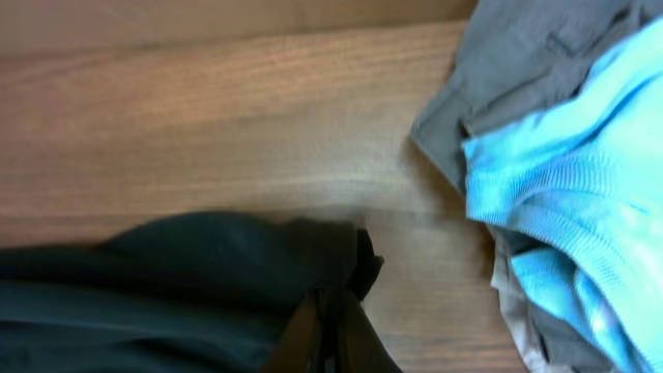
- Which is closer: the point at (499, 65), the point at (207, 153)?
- The point at (499, 65)
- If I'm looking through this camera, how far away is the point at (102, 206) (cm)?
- 31.1 cm
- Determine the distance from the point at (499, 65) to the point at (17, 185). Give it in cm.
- 43.3 cm
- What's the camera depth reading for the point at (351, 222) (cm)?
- 27.4 cm
